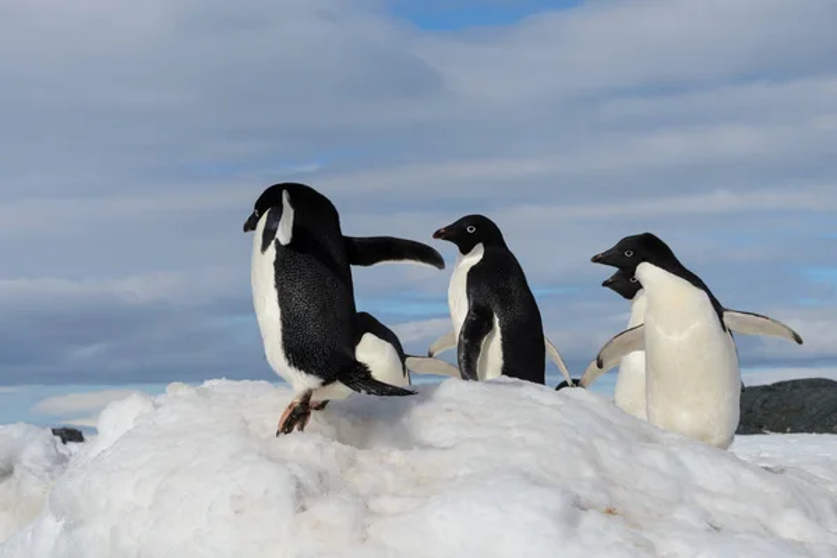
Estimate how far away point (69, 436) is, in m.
11.516
